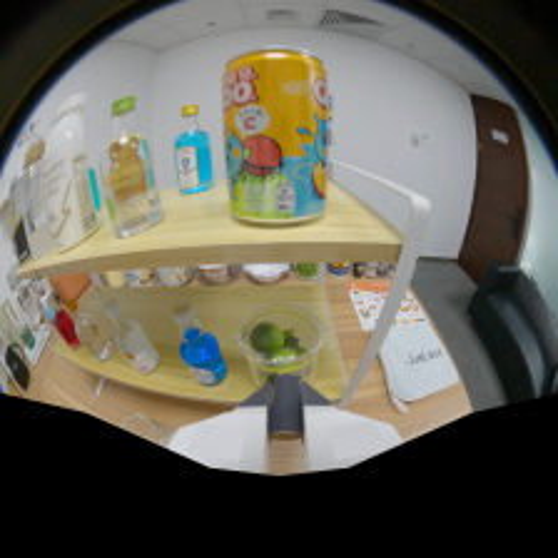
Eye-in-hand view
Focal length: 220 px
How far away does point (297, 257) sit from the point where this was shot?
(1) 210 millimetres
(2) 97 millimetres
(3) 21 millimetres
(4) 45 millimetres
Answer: 2
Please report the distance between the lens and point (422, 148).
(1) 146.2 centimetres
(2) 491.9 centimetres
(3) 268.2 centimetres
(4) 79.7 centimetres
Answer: 1
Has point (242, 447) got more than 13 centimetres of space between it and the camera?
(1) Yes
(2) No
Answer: 2
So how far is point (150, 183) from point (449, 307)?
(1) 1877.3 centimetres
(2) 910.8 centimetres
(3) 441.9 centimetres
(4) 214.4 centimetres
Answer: 4
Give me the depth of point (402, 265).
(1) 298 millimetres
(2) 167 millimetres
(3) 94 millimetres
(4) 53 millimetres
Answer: 3
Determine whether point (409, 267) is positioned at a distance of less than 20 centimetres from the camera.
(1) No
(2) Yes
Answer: 2
